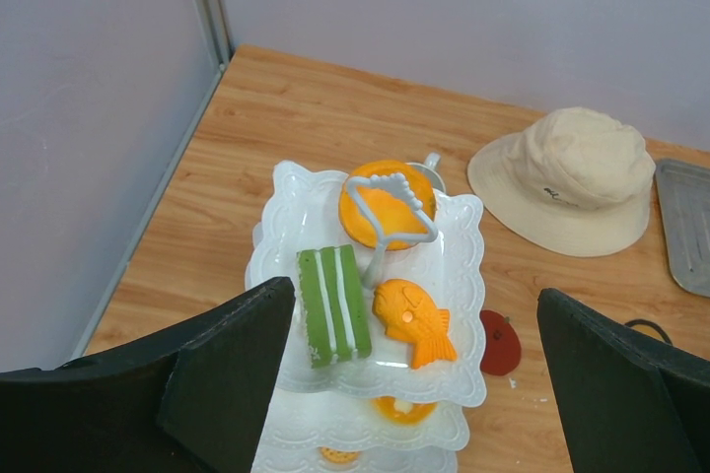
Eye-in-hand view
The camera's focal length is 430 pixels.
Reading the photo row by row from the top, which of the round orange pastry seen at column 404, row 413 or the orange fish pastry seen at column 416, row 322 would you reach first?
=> the orange fish pastry
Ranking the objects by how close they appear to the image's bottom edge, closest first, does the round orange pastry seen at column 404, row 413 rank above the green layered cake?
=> yes
